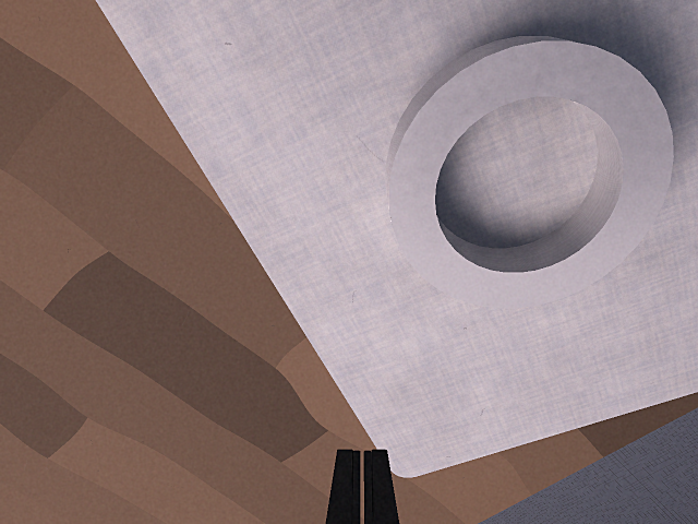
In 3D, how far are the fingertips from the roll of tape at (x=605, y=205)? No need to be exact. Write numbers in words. fifteen centimetres
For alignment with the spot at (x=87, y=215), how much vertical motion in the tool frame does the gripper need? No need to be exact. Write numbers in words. two centimetres up
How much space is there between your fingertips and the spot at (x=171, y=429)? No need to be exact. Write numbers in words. twenty-one centimetres
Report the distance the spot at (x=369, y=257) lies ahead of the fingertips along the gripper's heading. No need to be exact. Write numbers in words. twelve centimetres
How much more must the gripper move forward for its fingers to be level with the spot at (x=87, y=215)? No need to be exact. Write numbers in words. twelve centimetres
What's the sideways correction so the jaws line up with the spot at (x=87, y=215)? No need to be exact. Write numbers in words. thirteen centimetres to the left
